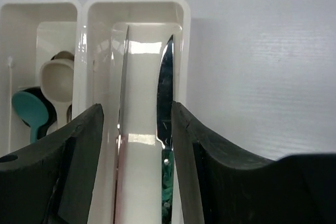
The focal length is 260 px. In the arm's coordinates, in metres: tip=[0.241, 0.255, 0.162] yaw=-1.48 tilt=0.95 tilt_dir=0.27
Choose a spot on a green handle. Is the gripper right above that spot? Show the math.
Green handle: at (165, 88)
Spot straight below the gripper: (171, 98)
Error right in the image ≈ -0.007 m
Error up in the image ≈ 0.012 m
Image right, in the arm's axes = (cos(yaw), sin(yaw)) = (cos(-1.48), sin(-1.48)) = (0.091, -0.996)
Image up, in the arm's axes = (-sin(yaw), cos(yaw)) = (0.996, 0.091)
Move = error right × image right + error up × image up = -0.007 × (0.091, -0.996) + 0.012 × (0.996, 0.091) = (0.011, 0.008) m
New position = tip + move = (0.241, 0.255) + (0.011, 0.008) = (0.252, 0.263) m
Length of the move = √(0.011² + 0.008²) = 0.014 m
Lined up (within 0.02 m)? 0.014 < 0.02, so yes
